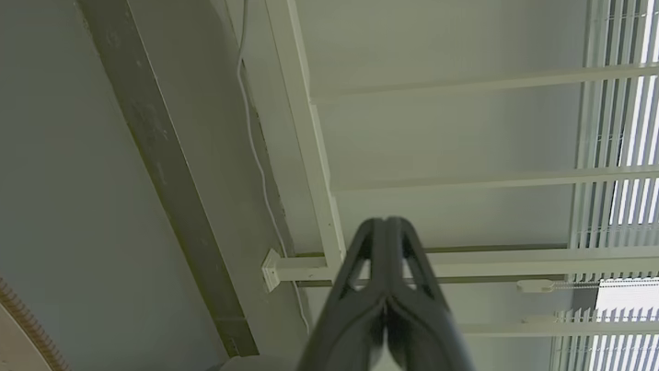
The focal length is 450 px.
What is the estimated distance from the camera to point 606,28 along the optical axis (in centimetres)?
73.2

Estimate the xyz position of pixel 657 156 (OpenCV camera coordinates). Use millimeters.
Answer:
(586, -55, 755)

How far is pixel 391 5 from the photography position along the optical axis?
88.6 centimetres

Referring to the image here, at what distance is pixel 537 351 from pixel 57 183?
1.032 m

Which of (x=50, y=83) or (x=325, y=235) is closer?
(x=50, y=83)

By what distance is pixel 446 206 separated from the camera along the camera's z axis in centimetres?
103.0

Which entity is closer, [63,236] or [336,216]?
[63,236]

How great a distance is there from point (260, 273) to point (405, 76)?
0.516 metres

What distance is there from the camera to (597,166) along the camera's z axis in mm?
792

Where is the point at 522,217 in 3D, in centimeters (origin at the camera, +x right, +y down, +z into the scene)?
(43.2, 7.1, 98.0)

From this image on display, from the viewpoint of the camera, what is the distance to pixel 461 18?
0.873 metres

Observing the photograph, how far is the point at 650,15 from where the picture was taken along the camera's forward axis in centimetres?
69.9

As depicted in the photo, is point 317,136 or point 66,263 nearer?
point 66,263

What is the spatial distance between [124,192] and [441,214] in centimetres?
66.9

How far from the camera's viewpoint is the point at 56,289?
1.814 feet

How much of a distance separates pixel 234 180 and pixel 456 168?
1.581 feet

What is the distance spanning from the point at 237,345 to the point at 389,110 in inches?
22.97

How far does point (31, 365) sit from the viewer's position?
1.335 ft

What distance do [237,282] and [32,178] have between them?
40.4cm

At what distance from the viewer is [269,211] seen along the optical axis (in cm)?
101.6

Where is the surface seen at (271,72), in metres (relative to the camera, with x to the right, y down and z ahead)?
(-0.120, -0.233, 0.948)
